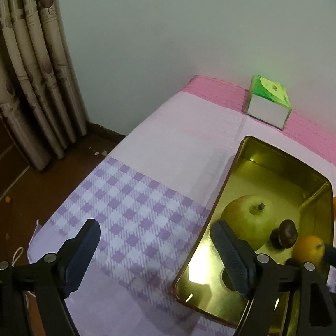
Operator: Tell me the distance from the viewpoint to the green fruit at <248, 217>.
[A] 340 mm [B] 156 mm [C] 1614 mm [D] 741 mm
Robot: B
Operator: Work out how far the green fruit at <248, 217> is from the surface at <108, 124>.
[A] 3073 mm [B] 5646 mm [C] 1673 mm [D] 911 mm
Robot: D
Operator: the depth at the surface at <171, 125>?
[A] 325 mm [B] 149 mm
Robot: A
Operator: Please report the distance between the lens and the surface at <156, 225>.
[A] 209 mm [B] 110 mm
Robot: A
Operator: Seen from the camera, which is farther off, the surface at <18, 136> or the surface at <207, 288>?
[A] the surface at <18, 136> [B] the surface at <207, 288>
Robot: A
Operator: Depth to the surface at <108, 124>, please.
[A] 3760 mm [B] 1863 mm [C] 923 mm
Robot: C
Operator: How far is the surface at <59, 70> from where the picture was taken?
[A] 305 mm [B] 664 mm
Robot: B
Operator: How far away does the surface at <158, 208> sit from the point where this was shot?
[A] 223 mm [B] 1065 mm [C] 487 mm [D] 102 mm
Robot: A
